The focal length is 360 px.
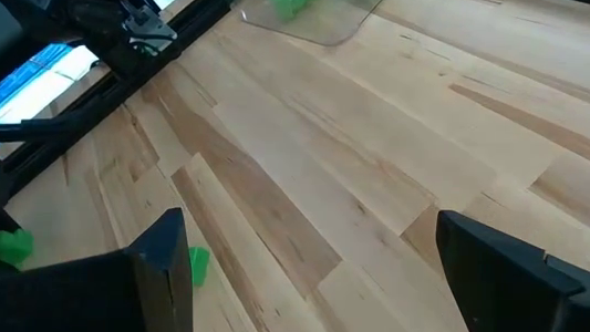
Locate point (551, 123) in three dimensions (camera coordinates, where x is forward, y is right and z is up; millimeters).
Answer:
(264, 201, 33)

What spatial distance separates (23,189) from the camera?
1.880 ft

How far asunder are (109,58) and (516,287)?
60.3 cm

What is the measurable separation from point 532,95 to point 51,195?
1.967 ft

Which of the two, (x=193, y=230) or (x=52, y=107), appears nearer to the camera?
(x=193, y=230)

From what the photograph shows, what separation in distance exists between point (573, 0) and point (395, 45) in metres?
0.17

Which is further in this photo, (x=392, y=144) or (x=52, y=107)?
(x=52, y=107)

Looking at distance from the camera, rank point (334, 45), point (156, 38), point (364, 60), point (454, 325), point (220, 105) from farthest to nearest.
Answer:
point (156, 38) → point (220, 105) → point (334, 45) → point (364, 60) → point (454, 325)

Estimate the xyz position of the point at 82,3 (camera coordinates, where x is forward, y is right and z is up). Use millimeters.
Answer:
(484, -273, 210)

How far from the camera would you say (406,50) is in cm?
37.4

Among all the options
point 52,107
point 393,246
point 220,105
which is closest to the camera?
point 393,246

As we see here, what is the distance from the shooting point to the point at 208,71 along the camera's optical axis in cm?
52.5

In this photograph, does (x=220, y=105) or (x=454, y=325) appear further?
(x=220, y=105)

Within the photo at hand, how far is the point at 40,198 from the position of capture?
1.768 feet

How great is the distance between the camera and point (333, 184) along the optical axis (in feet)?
1.07

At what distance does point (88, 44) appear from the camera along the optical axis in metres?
0.52

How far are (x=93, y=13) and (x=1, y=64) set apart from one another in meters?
0.53

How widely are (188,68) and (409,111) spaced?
14.09 inches

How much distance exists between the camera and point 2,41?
827 mm

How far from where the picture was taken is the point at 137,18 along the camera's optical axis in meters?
0.62

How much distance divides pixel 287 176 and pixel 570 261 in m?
0.24

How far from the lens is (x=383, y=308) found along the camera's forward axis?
253mm

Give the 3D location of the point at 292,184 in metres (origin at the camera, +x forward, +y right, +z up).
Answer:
(0.349, -0.001, -0.017)
